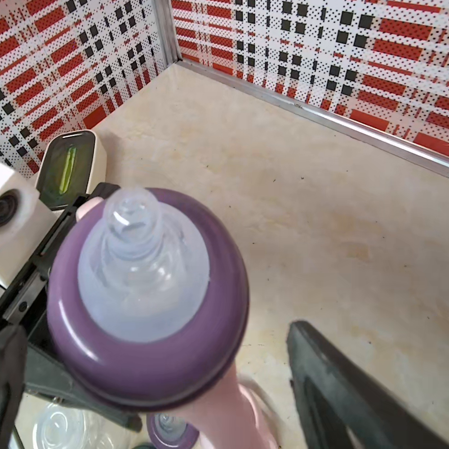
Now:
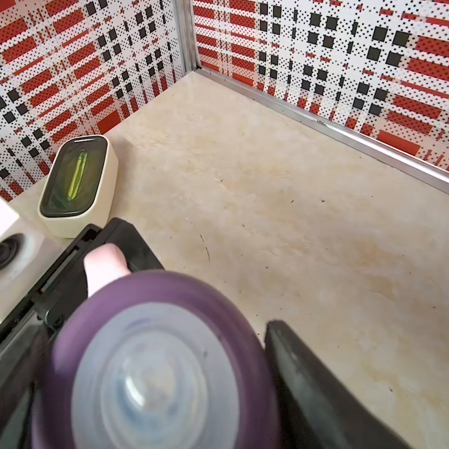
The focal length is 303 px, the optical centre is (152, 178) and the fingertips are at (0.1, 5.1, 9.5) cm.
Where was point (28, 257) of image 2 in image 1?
[27, 214]
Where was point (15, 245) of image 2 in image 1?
[13, 202]
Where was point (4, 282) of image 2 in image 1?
[7, 236]
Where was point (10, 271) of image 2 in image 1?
[11, 226]
